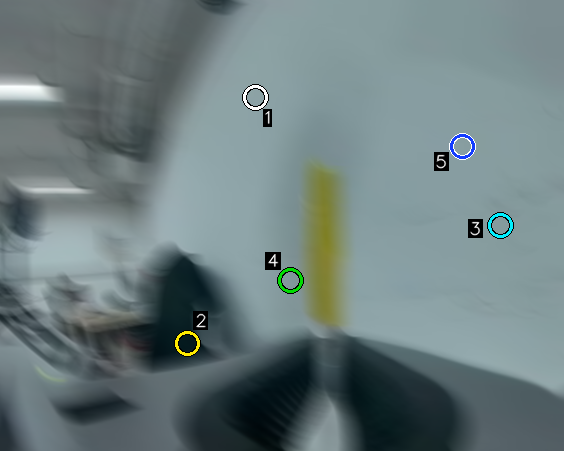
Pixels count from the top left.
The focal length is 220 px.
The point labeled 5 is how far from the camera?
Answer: 0.222 metres
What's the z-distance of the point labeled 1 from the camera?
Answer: 0.663 metres
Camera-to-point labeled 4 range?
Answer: 0.523 metres
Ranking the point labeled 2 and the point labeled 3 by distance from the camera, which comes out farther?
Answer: The point labeled 2
